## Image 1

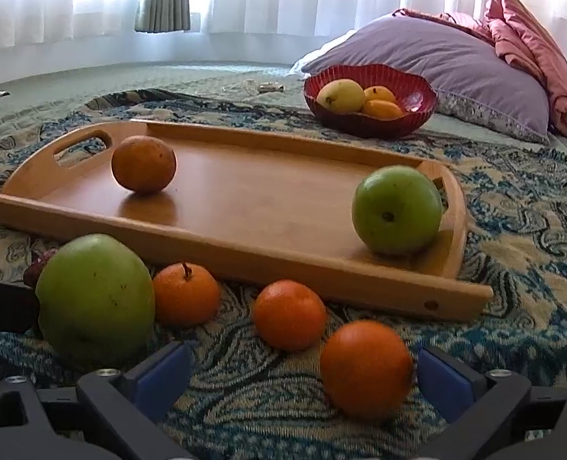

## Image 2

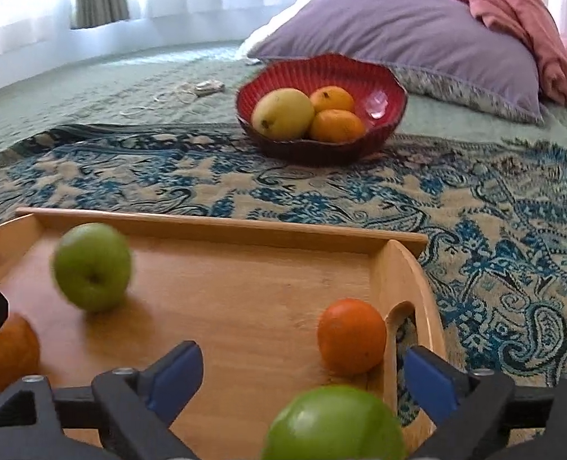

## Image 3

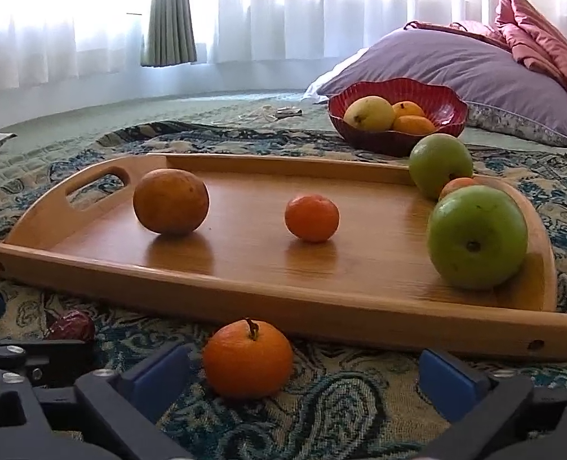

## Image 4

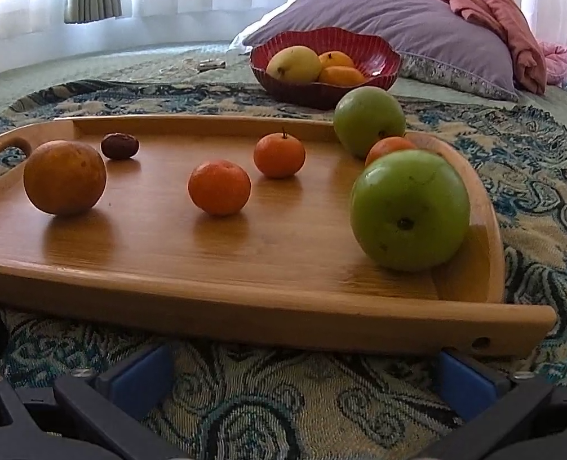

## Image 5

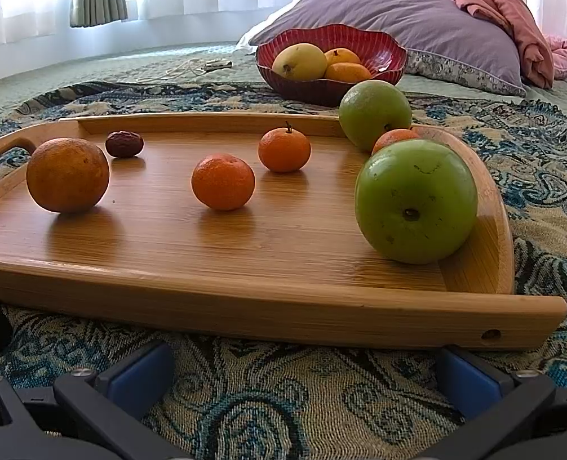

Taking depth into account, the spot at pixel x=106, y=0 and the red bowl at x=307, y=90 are 1450mm apart.
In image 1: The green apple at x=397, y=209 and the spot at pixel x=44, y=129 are 529mm apart.
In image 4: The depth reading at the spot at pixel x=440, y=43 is 798mm.
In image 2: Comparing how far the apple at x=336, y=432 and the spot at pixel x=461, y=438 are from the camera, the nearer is the spot at pixel x=461, y=438.
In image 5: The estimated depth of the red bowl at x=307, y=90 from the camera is 515mm.
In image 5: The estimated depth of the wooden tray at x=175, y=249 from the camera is 205mm.
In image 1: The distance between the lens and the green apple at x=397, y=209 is 239mm.
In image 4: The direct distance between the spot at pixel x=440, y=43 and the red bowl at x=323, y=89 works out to 467mm.
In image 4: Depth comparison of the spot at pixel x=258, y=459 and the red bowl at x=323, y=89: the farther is the red bowl at x=323, y=89.
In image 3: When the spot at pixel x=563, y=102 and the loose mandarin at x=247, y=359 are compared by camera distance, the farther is the spot at pixel x=563, y=102.
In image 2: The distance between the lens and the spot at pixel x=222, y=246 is 325mm.
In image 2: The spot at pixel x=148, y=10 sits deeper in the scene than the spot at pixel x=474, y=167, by 1105mm.
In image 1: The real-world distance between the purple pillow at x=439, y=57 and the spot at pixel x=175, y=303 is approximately 969mm.
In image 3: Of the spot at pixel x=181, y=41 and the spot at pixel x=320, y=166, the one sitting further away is the spot at pixel x=181, y=41.
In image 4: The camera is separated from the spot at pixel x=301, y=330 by 149mm.
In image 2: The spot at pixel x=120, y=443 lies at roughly 67mm from the camera.
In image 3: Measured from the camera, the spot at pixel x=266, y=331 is 160mm away.
